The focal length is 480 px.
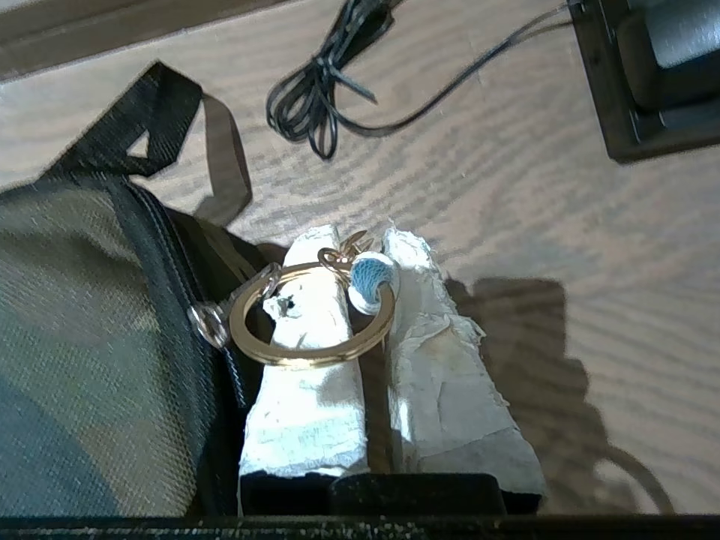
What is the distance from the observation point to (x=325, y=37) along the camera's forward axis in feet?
1.075

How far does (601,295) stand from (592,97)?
122 mm

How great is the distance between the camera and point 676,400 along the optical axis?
28.3 centimetres

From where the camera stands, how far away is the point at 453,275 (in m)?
0.300

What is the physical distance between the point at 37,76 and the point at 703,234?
0.456m

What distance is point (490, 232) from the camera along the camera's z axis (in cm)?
30.2

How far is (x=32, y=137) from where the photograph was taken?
0.327m

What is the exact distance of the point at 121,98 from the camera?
1.062 ft

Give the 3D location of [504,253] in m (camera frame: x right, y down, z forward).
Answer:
(0.087, -0.010, 0.300)

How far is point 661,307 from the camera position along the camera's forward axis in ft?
0.951

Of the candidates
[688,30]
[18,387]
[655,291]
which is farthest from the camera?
[655,291]

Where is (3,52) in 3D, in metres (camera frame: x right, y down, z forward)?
(-0.246, -0.150, 0.308)

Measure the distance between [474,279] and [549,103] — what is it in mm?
121

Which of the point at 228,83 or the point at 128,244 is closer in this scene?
the point at 128,244

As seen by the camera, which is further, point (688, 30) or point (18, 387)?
point (688, 30)

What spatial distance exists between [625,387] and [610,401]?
0.012m

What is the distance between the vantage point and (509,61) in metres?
0.316

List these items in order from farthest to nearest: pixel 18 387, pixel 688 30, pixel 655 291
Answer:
1. pixel 655 291
2. pixel 688 30
3. pixel 18 387

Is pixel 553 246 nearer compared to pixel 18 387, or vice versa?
pixel 18 387

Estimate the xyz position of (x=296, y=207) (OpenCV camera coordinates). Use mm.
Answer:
(-42, -41, 311)

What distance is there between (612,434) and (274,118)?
11.08 inches

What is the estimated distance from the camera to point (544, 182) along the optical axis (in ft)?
0.996

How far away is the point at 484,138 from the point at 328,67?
0.110 meters
